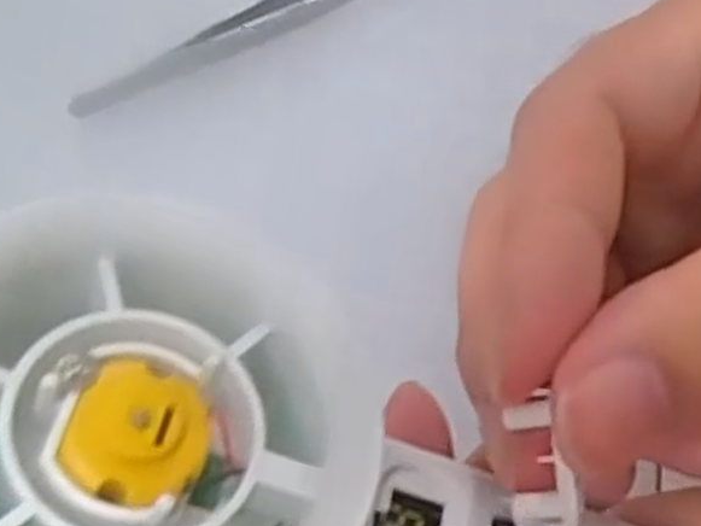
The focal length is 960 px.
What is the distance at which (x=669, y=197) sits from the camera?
0.16 metres

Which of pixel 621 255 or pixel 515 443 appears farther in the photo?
pixel 621 255

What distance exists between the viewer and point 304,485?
0.13 metres

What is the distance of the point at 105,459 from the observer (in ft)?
0.39

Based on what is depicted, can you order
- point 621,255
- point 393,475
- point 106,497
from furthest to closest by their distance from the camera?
1. point 621,255
2. point 393,475
3. point 106,497

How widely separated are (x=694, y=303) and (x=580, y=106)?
0.03 m

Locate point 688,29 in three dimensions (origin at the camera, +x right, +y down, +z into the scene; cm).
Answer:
(5.3, -3.7, 14.7)

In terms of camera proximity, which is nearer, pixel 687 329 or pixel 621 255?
pixel 687 329

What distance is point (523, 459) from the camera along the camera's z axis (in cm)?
13.2

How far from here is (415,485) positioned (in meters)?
0.14

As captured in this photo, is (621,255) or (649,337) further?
(621,255)

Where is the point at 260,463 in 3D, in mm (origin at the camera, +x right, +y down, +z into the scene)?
(-11, 26, 125)

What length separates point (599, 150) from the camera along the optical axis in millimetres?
137

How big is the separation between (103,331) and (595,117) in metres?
0.07

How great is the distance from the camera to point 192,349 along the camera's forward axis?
13.0cm

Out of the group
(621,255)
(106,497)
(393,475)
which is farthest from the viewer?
(621,255)

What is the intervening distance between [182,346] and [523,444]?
4.8cm

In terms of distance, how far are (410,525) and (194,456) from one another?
0.115 feet

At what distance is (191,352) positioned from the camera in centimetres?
13.0

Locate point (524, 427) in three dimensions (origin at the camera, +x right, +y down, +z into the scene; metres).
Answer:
(0.024, 0.023, 0.132)

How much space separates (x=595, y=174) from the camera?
0.14 metres
